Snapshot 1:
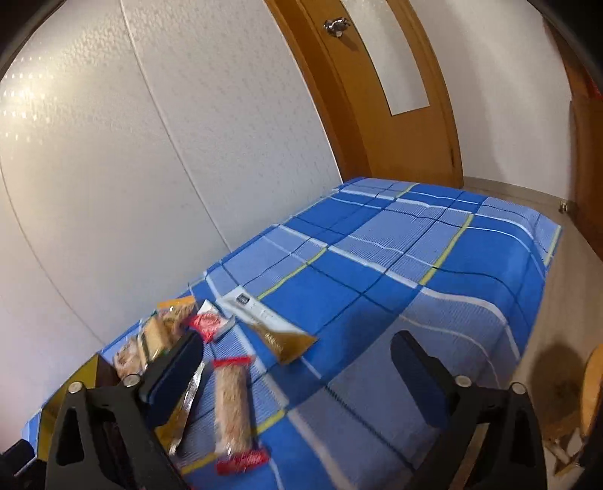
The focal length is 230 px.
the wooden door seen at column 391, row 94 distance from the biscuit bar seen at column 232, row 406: 97.6 cm.
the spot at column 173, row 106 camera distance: 33.3 cm.
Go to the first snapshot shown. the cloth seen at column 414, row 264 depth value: 24.6 cm.
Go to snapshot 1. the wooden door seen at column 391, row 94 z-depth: 63.5 cm.
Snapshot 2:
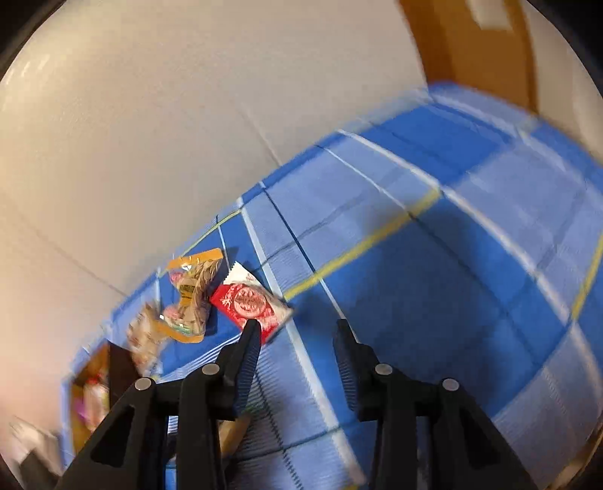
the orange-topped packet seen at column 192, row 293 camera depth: 20.3 cm.
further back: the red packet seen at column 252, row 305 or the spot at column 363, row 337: The red packet seen at column 252, row 305.
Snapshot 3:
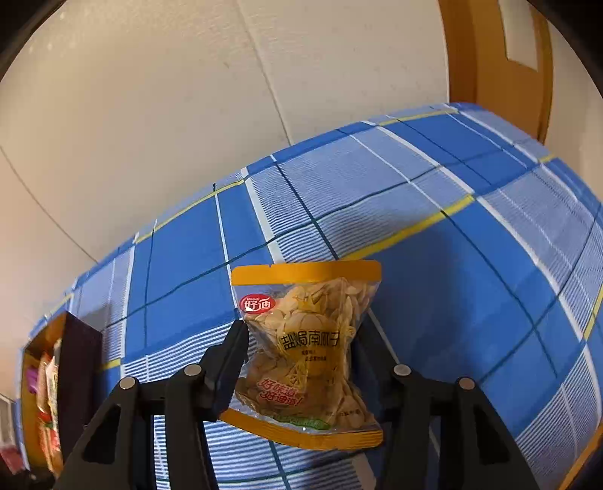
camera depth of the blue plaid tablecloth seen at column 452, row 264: 12.5 cm.
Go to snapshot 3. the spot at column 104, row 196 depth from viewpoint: 23.5 cm.
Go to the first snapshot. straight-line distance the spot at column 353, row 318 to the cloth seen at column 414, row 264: 10.0 cm.
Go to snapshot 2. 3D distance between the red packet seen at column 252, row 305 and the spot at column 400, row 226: 13.2 cm.
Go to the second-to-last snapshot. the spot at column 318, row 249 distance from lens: 19.4 cm.
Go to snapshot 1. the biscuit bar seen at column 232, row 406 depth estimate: 17.0 cm.
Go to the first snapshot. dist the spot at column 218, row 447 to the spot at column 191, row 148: 47.4 cm.
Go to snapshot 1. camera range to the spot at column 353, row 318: 22.3 cm.
